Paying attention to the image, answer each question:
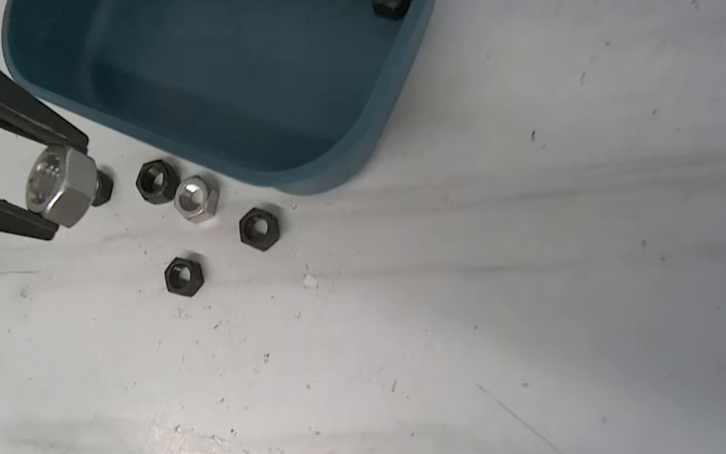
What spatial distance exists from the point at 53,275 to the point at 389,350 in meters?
0.233

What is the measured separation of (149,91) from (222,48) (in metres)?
0.056

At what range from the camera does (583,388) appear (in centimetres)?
25.0

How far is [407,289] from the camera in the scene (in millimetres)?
270

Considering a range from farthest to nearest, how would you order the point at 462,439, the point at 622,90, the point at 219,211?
the point at 219,211 → the point at 622,90 → the point at 462,439

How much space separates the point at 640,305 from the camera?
0.254m

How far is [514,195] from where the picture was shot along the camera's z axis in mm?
271

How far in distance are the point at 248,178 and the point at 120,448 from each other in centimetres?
18.6

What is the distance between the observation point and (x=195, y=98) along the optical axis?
1.020 ft

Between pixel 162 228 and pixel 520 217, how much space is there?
0.202 meters

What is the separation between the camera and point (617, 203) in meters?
0.264

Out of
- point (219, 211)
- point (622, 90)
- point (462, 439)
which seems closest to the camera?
point (462, 439)

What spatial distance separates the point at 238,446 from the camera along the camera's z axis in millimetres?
268

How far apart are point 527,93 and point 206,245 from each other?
18.6cm

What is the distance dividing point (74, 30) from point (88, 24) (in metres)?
0.013

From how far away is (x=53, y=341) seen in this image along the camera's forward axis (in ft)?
0.985

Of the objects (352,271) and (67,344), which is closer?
(352,271)

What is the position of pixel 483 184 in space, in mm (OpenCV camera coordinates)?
(56, -19, 275)

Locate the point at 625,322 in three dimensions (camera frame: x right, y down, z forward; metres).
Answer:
(0.111, 0.041, 0.253)

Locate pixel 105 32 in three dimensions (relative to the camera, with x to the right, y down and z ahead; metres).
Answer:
(-0.179, -0.128, 0.330)

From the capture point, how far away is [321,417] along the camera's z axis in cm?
26.4

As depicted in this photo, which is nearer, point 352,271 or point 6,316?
point 352,271

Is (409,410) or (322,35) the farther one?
(322,35)
